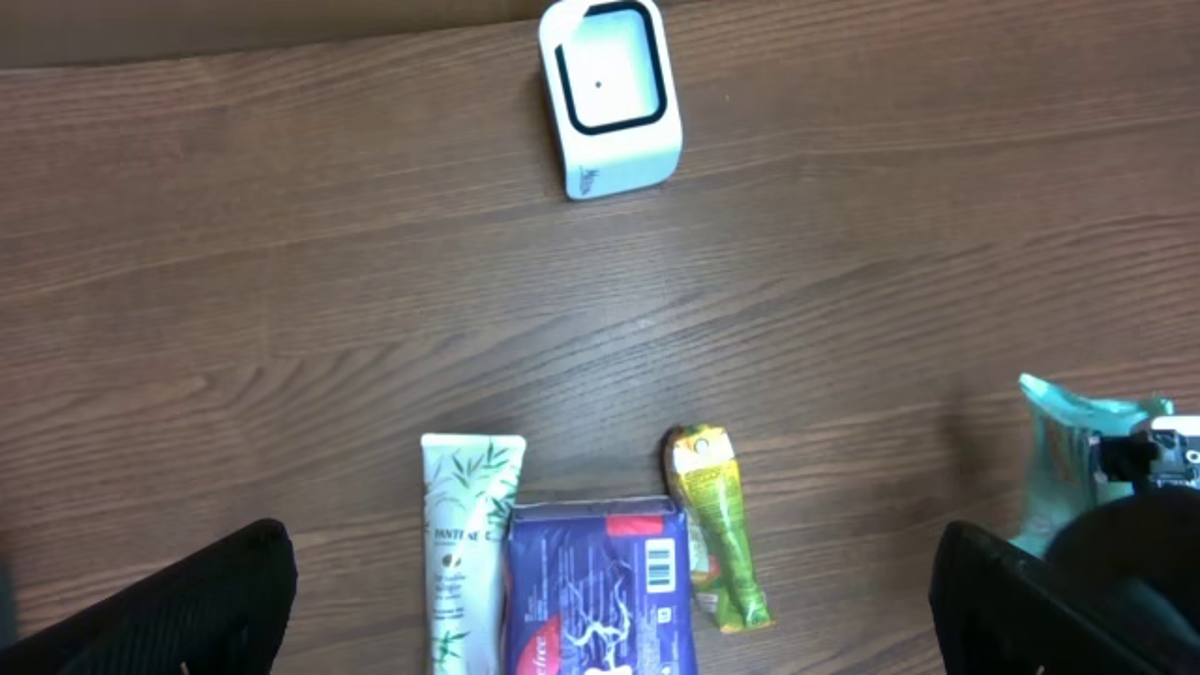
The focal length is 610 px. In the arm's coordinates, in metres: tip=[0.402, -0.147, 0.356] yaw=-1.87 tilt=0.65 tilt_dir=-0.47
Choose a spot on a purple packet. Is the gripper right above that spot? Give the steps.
Purple packet: at (597, 552)
Going straight down, the gripper lands at: (538, 473)
Error right in the picture: about 0.037 m
Error up in the picture: about -0.048 m
Picture right, in the arm's axes = (cos(yaw), sin(yaw)) = (cos(-1.87), sin(-1.87)) = (-0.295, -0.956)
Picture up, in the arm's axes = (-sin(yaw), cos(yaw)) = (0.956, -0.295)
Move = error right * picture right + error up * picture up = 0.037 * (-0.295, -0.956) + (-0.048) * (0.956, -0.295) = (-0.057, -0.021) m
New position = tip + move = (0.402, -0.147) + (-0.057, -0.021) = (0.345, -0.168) m
Length of the move = sqrt((-0.057)^2 + (-0.021)^2) = 0.061 m
Lined up (within 0.02 m)? 0.061 >= 0.02, so no
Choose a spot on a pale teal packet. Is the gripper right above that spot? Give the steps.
Pale teal packet: at (1064, 494)
Going straight down, the gripper lands at: (538, 473)
Error right in the picture: about 0.293 m
Error up in the picture: about -0.007 m
Picture right, in the arm's axes = (cos(yaw), sin(yaw)) = (cos(-1.87), sin(-1.87)) = (-0.295, -0.956)
Picture up, in the arm's axes = (-sin(yaw), cos(yaw)) = (0.956, -0.295)
Move = error right * picture right + error up * picture up = 0.293 * (-0.295, -0.956) + (-0.007) * (0.956, -0.295) = (-0.093, -0.278) m
New position = tip + move = (0.402, -0.147) + (-0.093, -0.278) = (0.309, -0.425) m
Length of the move = sqrt((-0.093)^2 + (-0.278)^2) = 0.293 m
Lined up (within 0.02 m)? 0.293 >= 0.02, so no
